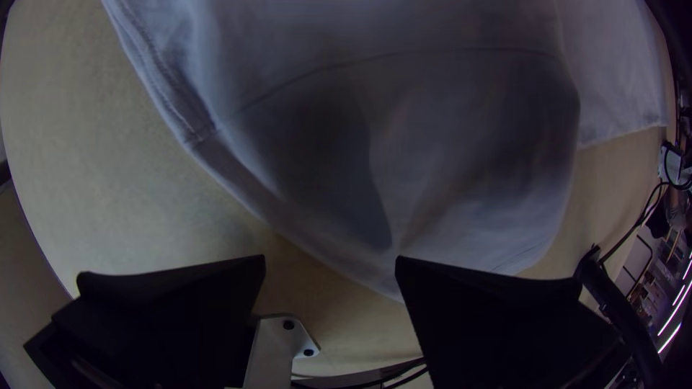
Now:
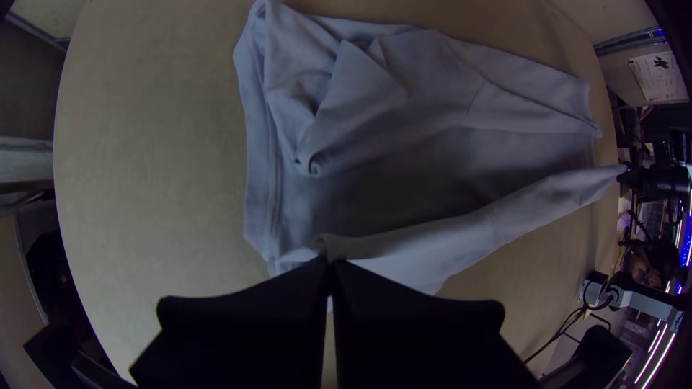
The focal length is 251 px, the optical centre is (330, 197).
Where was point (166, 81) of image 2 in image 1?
out of view
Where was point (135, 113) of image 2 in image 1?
out of view
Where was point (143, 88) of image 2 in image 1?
out of view
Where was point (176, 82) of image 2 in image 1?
out of view
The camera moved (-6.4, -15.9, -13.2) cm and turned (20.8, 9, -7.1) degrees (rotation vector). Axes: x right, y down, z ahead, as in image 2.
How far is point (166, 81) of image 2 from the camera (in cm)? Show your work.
In image 1: out of view, so can't triangulate
Depth ≈ 18.3 cm
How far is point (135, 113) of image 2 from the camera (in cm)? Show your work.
In image 1: out of view, so can't triangulate
Depth ≈ 18.1 cm
